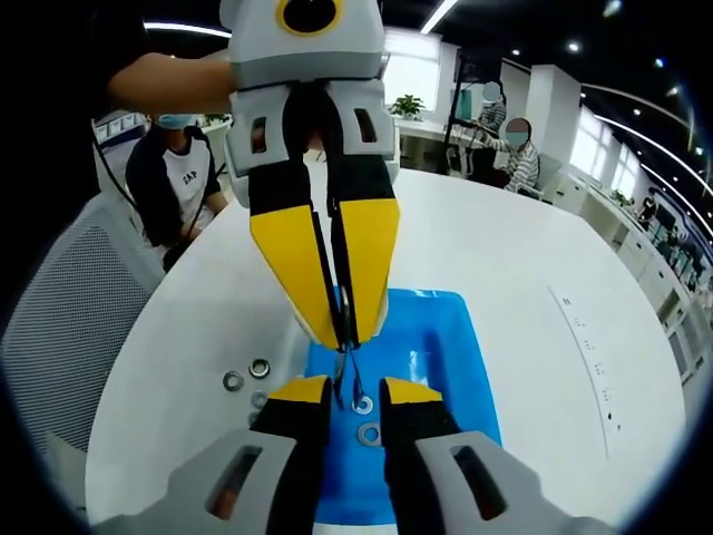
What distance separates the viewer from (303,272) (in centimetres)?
6.9

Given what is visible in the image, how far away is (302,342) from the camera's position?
206 millimetres

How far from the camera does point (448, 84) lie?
282.4 centimetres

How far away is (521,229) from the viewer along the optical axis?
428 millimetres

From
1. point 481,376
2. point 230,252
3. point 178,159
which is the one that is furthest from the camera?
point 178,159

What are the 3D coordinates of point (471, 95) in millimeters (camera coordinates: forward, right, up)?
(1182, 807, 1264)

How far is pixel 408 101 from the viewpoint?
2346 mm

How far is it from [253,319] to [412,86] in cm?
430.9

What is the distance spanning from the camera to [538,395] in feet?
0.538

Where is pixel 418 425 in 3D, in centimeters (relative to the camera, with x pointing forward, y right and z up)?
(6.7, 2.1, -5.3)

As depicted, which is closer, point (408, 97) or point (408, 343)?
point (408, 343)

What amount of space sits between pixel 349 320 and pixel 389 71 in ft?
14.379

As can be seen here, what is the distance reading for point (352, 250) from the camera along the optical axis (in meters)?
0.075

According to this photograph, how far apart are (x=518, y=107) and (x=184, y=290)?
16.120ft

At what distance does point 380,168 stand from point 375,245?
0.032 meters

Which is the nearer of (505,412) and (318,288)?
(318,288)

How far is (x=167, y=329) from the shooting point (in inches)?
7.48

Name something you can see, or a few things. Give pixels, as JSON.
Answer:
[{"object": "tweezers", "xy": [340, 369]}]
